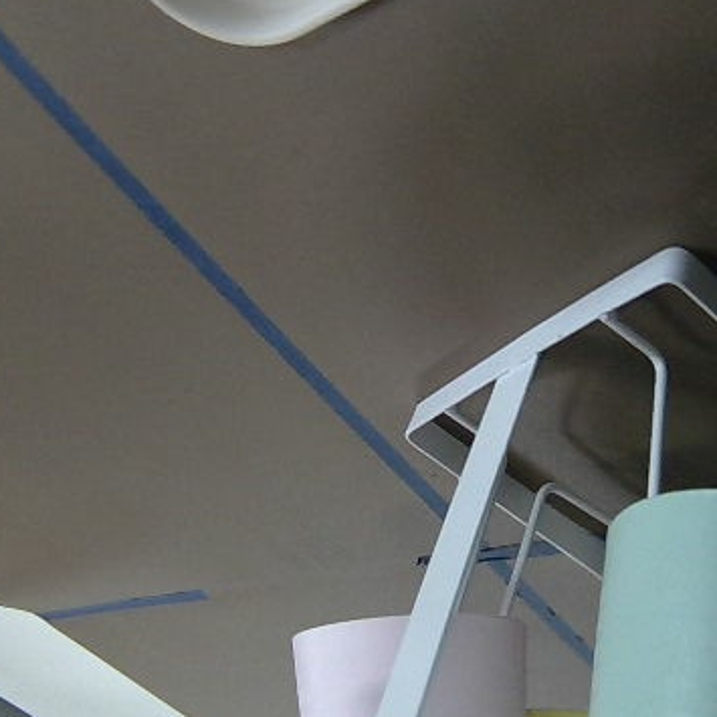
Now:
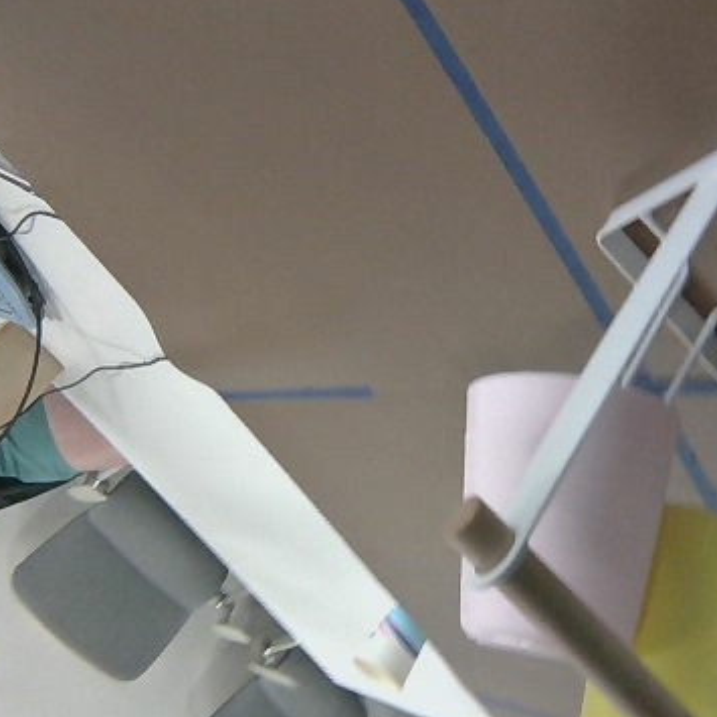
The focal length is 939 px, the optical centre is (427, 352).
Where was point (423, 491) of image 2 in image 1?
[284, 682]
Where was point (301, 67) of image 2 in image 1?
[57, 299]
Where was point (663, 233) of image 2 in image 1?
[473, 426]
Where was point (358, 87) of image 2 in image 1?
[124, 314]
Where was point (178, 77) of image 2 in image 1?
out of view
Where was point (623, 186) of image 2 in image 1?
[424, 382]
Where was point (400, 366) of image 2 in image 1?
[233, 569]
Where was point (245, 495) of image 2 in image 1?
[99, 689]
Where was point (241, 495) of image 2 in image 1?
[95, 689]
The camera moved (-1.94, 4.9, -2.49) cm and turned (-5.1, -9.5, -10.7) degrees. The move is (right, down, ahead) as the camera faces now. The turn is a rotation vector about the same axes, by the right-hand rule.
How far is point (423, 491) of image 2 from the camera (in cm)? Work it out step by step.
In image 1: (284, 682)
Lens distortion: small
Corrected for the turn = (284, 682) rotated by (5.1, 9.5, 10.7) degrees = (393, 570)
Parallax in y = 570 - 491 = 79 px
Pixels from centre = 570 - 352 = 218 px
Depth = (focal length * move down - pixels from centre * move ahead) / parallax = (939 * 4.9 - 218 * (-2.49)) / 79 = (4601.1 - (-542.82)) / 79 = 5143.92 / 79 = 65.1 cm
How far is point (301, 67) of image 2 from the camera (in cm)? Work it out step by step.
In image 1: (57, 299)
Lens distortion: small
Corrected for the turn = (57, 299) rotated by (5.1, 9.5, 10.7) degrees = (246, 168)
Parallax in y = 168 - 67 = 101 px
Pixels from centre = 168 - 352 = -184 px
Depth = (focal length * move down - pixels from centre * move ahead) / parallax = (939 * 4.9 - (-184) * (-2.49)) / 101 = (4601.1 - 458.16) / 101 = 4142.94 / 101 = 41.0 cm
